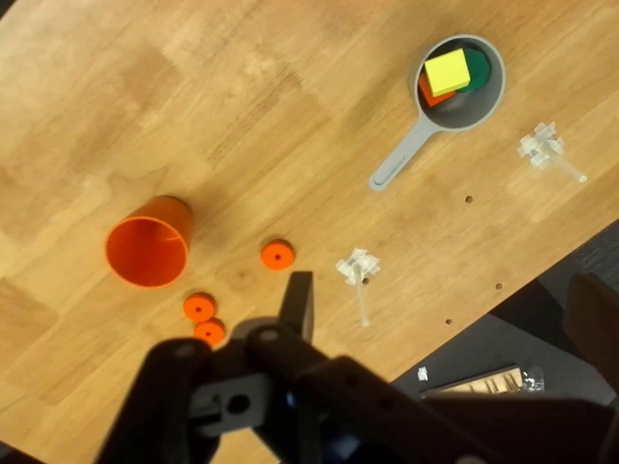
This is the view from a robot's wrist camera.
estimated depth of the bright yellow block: 41.5 centimeters.
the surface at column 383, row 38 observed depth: 46.5 centimeters.
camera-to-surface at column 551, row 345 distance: 97.2 centimeters.
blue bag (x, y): Not in the image.
